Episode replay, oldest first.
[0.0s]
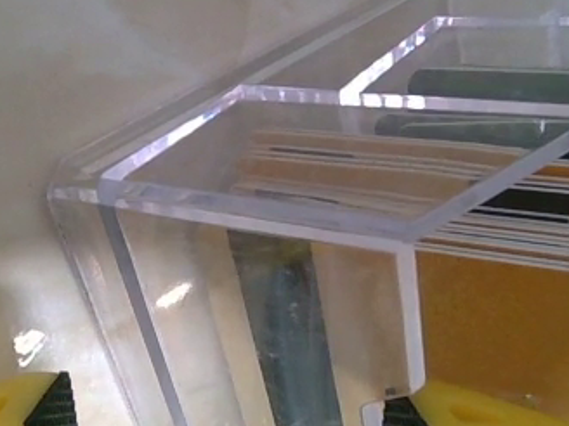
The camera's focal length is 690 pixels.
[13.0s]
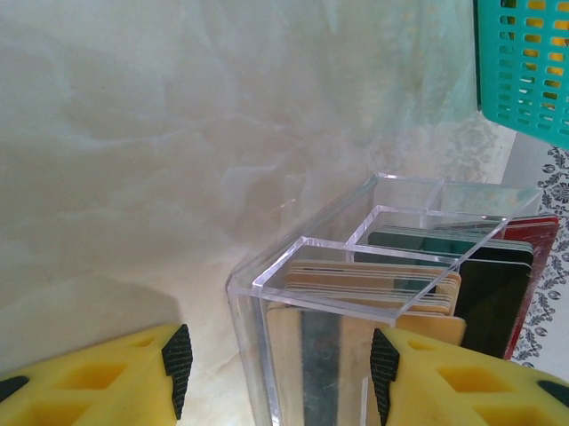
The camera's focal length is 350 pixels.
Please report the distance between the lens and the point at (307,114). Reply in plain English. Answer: About 115 mm.
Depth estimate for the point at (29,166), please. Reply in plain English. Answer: Looks like 60 mm.
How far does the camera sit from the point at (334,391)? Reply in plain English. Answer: The point at (334,391) sits about 109 mm away.
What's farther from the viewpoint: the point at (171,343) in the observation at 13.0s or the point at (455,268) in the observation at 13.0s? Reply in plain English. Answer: The point at (455,268) in the observation at 13.0s is deeper.
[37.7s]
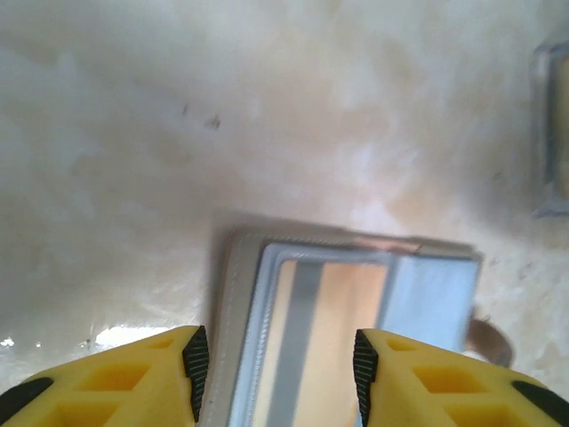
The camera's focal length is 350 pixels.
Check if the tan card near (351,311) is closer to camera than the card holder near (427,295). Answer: yes
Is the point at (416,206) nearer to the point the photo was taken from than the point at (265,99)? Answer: no
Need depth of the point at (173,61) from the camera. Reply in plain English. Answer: Roughly 110 mm.
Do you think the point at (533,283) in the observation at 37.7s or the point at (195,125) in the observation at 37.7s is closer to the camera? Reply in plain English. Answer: the point at (195,125) in the observation at 37.7s
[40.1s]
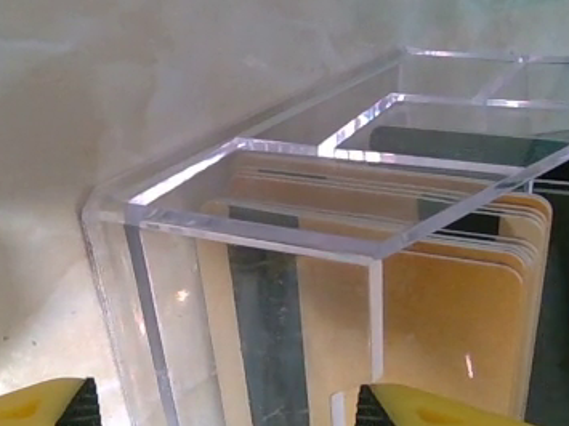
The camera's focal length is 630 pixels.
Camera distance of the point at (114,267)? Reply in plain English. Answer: The point at (114,267) sits about 111 mm away.
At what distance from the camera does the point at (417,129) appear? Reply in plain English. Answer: The point at (417,129) sits about 127 mm away.
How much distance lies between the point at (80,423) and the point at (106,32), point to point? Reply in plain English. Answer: It's about 58 mm.
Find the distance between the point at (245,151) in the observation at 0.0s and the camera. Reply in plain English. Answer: Close to 105 mm.
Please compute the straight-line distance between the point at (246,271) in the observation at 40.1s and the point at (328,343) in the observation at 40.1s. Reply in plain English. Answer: About 19 mm.
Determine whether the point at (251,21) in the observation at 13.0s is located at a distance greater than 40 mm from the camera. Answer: yes
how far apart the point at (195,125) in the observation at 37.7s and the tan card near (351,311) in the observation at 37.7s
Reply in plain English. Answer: roughly 103 mm
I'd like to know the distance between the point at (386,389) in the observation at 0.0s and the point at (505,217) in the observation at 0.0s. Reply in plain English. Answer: ~27 mm
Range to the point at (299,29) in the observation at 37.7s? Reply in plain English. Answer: Around 129 mm.
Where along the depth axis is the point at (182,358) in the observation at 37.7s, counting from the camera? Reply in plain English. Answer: Roughly 78 mm.
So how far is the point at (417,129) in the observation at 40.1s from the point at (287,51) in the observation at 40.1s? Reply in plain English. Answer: roughly 30 mm
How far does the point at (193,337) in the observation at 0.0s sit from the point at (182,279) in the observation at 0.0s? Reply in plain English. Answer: Just about 13 mm.
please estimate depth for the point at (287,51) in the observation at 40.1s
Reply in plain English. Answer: Roughly 129 mm from the viewpoint.
